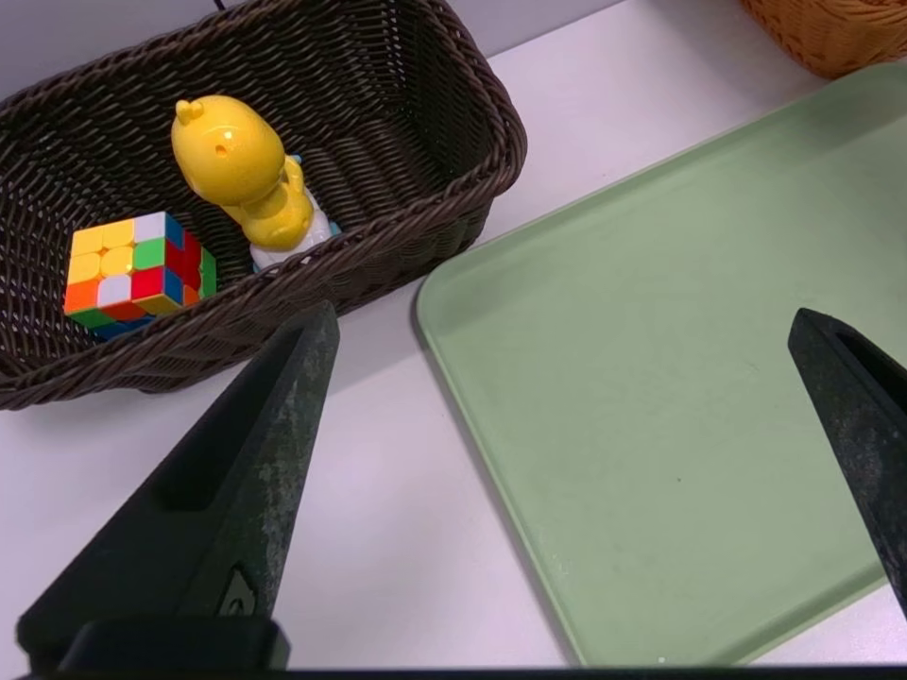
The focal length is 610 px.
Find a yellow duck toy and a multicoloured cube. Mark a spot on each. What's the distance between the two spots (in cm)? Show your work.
Yellow duck toy: at (242, 173), depth ~ 30.2 cm
Multicoloured cube: at (142, 267), depth ~ 33.1 cm
Difference in the image plane ~ 8.1 cm
Depth difference = 33.1 - 30.2 = 2.9 cm
Distance = sqrt(difference in the image plane**2 + depth difference**2) = sqrt(8.1**2 + 2.9**2) = 8.6 cm
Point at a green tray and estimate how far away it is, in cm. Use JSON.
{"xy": [607, 319], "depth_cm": 37.0}
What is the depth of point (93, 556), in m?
0.067
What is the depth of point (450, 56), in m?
0.334
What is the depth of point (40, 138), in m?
0.361
